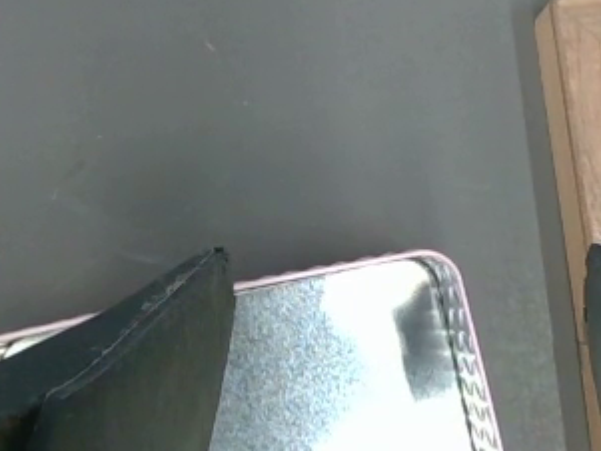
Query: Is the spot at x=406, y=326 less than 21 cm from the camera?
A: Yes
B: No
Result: B
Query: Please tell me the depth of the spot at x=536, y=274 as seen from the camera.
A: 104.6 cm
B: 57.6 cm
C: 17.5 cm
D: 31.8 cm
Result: D
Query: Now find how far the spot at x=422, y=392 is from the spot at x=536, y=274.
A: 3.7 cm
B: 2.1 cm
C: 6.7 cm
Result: C
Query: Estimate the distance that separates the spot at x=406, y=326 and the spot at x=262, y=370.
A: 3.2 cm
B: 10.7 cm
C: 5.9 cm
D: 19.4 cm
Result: C
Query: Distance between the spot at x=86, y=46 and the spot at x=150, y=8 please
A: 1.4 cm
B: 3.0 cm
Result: B
